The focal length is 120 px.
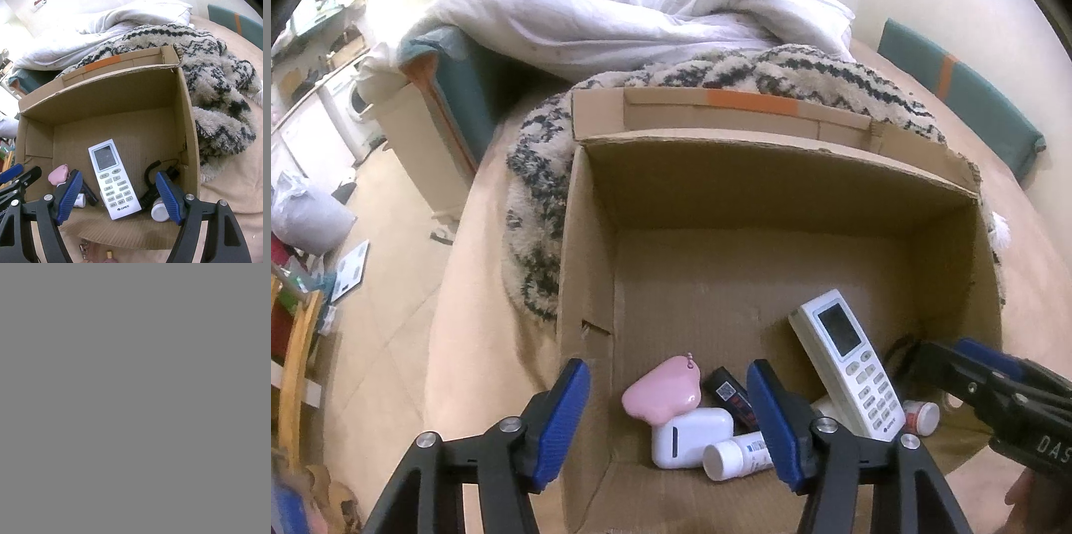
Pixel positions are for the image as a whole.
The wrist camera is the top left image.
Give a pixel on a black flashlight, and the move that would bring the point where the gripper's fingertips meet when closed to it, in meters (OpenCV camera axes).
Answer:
(149, 194), offset (0.039, 0.048, 0.043)

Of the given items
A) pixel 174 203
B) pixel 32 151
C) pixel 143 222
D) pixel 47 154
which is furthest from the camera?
pixel 47 154

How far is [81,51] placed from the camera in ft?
1.308

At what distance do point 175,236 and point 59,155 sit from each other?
0.268m

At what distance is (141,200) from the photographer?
169 millimetres

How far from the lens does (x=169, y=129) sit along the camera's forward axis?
0.199 metres

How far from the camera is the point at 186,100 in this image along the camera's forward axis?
106 mm

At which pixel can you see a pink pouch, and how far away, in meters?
[58, 175], 0.210 meters

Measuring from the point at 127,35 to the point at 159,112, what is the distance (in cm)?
28.6

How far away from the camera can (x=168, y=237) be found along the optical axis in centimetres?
9.3

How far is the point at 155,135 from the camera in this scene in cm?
20.4

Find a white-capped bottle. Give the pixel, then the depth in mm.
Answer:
(159, 210), 134 mm

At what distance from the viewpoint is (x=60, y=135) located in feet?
0.842

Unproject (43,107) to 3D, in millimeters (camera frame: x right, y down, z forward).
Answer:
(-146, -43, 171)

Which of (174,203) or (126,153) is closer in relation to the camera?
(174,203)

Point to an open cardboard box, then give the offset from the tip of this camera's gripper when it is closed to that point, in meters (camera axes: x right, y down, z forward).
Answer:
[190, 125], offset (0.064, -0.052, -0.021)

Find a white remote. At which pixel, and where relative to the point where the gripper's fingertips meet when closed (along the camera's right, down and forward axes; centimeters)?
(113,178), offset (-1.5, 2.0, 4.0)

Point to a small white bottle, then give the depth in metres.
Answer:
(79, 200), 0.175 metres

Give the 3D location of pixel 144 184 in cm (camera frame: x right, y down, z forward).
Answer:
(2.2, 8.4, 18.7)

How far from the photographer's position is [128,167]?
0.202 meters

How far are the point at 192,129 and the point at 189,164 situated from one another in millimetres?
41

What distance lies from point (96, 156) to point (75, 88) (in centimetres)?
10.6

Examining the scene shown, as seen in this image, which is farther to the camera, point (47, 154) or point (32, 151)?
point (47, 154)
